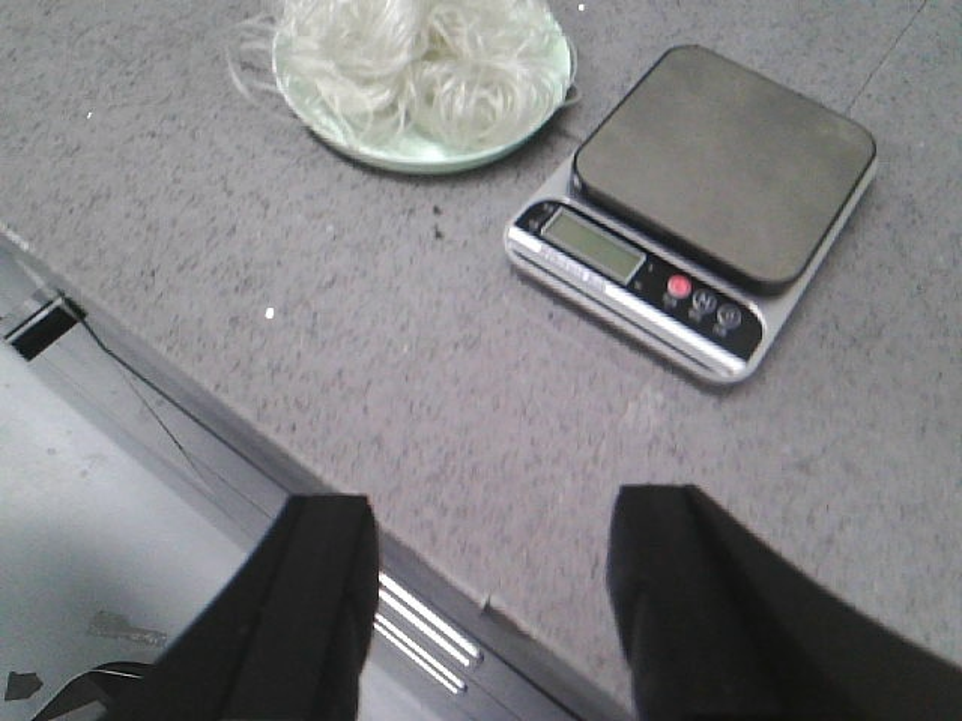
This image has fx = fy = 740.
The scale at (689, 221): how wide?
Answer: 14.0 centimetres.
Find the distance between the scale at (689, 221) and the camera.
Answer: 39.1 centimetres.
